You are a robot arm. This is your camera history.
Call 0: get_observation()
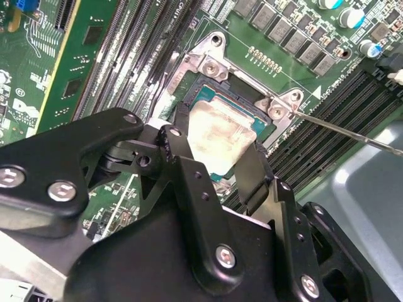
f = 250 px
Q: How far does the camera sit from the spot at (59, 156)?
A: 69 mm
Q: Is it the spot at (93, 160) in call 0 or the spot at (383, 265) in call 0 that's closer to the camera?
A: the spot at (93, 160) in call 0
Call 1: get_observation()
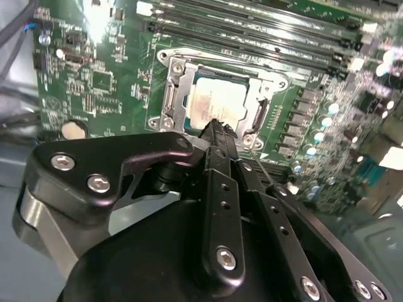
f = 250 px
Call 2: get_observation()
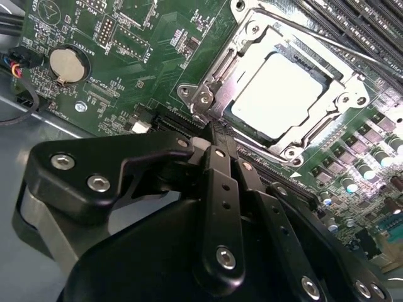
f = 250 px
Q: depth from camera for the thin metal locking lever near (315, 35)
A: 134 mm
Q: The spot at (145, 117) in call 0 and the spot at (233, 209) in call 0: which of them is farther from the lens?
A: the spot at (233, 209) in call 0
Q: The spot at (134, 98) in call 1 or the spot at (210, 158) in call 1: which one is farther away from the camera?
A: the spot at (134, 98) in call 1
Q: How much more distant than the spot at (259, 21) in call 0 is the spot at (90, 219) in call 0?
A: 91 mm
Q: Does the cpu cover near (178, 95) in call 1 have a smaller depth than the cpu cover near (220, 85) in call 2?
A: no
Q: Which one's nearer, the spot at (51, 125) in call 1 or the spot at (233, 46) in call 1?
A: the spot at (233, 46) in call 1
